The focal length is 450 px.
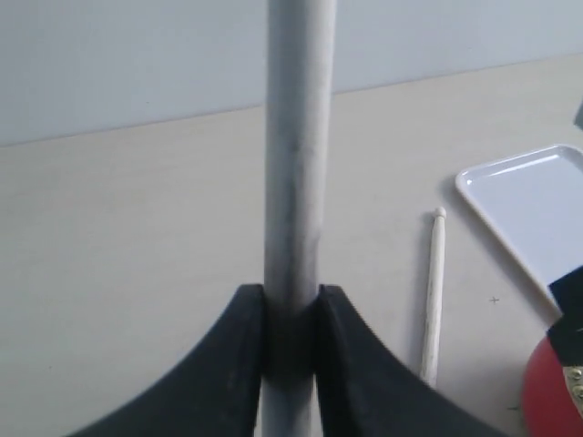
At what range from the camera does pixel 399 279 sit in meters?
0.482

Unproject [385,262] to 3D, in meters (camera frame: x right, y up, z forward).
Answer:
(0.106, -0.071, 0.495)

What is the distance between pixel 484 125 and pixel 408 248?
0.259 m

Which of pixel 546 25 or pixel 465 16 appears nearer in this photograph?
pixel 465 16

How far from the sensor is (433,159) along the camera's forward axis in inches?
23.68

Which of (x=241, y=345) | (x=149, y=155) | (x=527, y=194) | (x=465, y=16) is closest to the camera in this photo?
(x=241, y=345)

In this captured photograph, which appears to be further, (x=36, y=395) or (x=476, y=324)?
(x=476, y=324)

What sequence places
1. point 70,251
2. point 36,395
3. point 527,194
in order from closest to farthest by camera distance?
point 36,395 < point 70,251 < point 527,194

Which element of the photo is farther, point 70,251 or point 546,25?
point 546,25

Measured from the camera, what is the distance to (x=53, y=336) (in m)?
0.440

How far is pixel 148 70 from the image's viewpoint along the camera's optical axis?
59.3 cm

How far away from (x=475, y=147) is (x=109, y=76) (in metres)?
0.497

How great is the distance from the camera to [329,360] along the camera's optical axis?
90 mm

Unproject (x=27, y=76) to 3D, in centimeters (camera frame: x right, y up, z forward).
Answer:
(-32.3, 15.0, 55.9)

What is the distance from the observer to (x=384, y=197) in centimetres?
55.8

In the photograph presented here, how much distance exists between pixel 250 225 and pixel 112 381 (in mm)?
212

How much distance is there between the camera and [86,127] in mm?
635

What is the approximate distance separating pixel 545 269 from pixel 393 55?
36.5 centimetres

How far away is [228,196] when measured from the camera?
0.560 m

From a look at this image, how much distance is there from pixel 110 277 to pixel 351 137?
1.177 feet

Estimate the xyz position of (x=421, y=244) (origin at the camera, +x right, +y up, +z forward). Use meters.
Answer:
(0.150, -0.052, 0.511)

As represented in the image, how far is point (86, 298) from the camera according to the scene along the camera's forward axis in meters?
0.468

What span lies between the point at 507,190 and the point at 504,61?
287 millimetres
